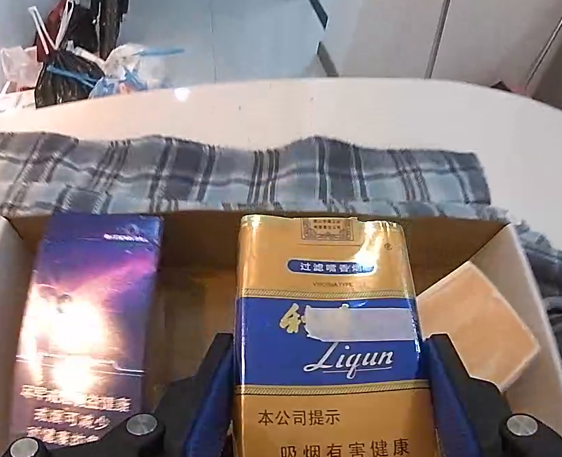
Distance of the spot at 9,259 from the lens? I'd estimate 16.0 cm.
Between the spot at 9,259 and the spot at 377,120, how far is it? ~25.6 cm
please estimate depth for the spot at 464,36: I'd estimate 133.5 cm.
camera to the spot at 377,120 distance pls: About 30.1 cm from the camera.
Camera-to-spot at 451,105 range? 33.0 cm, roughly.
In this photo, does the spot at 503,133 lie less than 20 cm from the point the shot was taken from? Nope
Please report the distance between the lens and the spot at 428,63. Close to 141.7 cm.
